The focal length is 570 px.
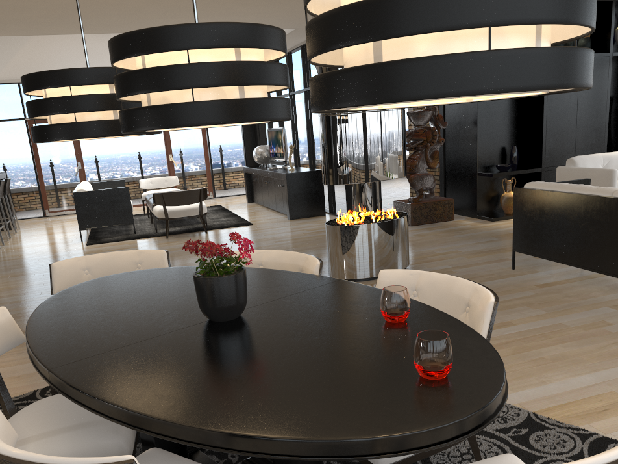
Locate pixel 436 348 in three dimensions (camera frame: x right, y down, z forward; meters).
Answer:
(0.31, 0.28, 1.36)

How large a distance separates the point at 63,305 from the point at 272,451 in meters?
1.47

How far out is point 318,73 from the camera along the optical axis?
16.5ft

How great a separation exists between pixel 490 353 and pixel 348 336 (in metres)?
0.42

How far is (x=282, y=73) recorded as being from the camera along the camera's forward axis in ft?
5.72

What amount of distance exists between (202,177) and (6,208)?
14.6 ft

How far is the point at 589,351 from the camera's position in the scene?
3.35m

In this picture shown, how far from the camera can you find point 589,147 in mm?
8097

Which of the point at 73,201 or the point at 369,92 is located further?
the point at 73,201

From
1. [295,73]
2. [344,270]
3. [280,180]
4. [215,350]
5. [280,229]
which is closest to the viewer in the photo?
[215,350]

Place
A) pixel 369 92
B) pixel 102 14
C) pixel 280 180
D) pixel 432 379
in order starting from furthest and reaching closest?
pixel 280 180
pixel 102 14
pixel 432 379
pixel 369 92

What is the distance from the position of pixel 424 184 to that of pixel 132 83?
6.62 meters

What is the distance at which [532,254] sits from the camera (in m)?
5.00

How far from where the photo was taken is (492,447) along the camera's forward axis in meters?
2.39

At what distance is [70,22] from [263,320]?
593 cm

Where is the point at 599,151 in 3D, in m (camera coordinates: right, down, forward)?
(4.04, -1.10, 8.16)

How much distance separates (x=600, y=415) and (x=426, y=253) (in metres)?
3.64

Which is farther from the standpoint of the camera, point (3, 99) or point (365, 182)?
point (3, 99)

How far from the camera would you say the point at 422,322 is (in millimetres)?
1798

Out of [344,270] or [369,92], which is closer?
[369,92]

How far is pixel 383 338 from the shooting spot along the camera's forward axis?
5.54 ft

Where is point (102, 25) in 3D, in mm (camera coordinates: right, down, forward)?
(-2427, -2406, 6942)

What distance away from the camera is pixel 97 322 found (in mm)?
2055
